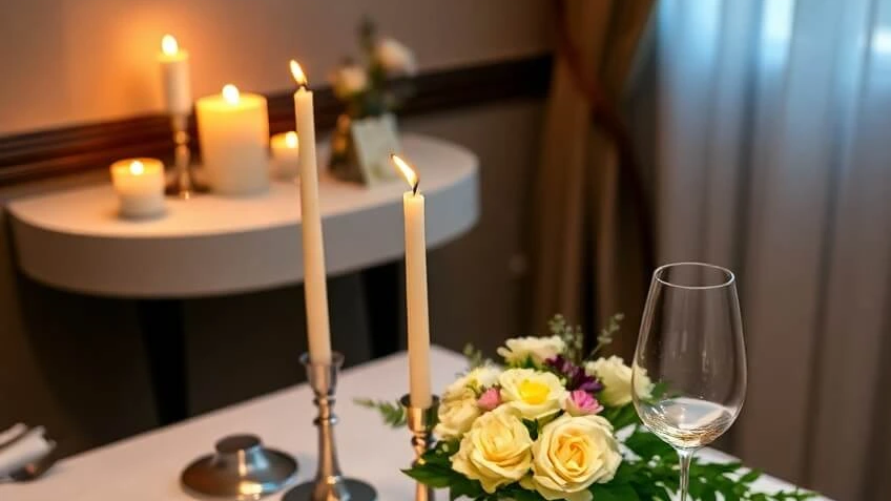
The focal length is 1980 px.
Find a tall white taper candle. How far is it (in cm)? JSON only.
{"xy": [311, 227], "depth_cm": 154.8}
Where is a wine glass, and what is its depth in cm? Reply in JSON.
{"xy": [686, 399], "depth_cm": 137.9}
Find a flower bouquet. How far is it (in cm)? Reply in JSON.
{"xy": [562, 461], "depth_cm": 139.0}
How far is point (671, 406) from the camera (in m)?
1.386
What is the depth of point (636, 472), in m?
1.483
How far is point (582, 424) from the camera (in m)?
1.404
